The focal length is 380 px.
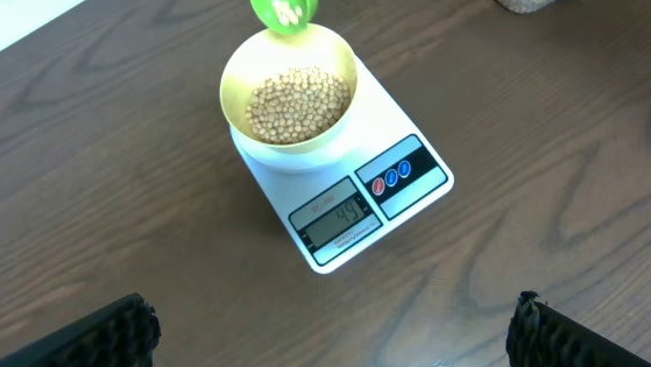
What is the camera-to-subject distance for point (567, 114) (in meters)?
0.357

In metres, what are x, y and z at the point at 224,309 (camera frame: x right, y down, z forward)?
(-0.091, 0.114, 0.341)

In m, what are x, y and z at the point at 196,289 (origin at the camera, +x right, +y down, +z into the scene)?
(-0.120, 0.098, 0.351)

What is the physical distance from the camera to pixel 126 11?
1.599 feet

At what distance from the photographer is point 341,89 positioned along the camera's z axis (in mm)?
345

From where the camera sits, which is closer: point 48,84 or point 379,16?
point 379,16

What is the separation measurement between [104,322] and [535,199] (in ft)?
1.140

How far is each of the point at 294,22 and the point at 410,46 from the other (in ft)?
0.614

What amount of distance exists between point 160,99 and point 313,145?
0.225 metres

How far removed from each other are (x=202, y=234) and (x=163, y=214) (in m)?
0.048

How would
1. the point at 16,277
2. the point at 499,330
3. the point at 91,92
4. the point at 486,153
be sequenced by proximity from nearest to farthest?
the point at 499,330 → the point at 486,153 → the point at 16,277 → the point at 91,92

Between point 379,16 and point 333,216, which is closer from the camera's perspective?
point 333,216

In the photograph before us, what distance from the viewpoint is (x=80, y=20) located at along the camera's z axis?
1.618 feet

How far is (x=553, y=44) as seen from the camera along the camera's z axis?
0.384 m

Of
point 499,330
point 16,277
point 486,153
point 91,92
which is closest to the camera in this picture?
point 499,330

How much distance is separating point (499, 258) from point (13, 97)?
0.573 m

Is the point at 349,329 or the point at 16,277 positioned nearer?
the point at 349,329

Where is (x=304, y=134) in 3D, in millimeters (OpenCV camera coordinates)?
(-18, -42, 330)

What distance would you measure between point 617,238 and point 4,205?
1.988 ft

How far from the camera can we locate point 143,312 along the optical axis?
9.3cm

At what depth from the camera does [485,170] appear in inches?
13.77

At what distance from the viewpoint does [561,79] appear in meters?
0.370

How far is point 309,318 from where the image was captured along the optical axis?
1.076 feet
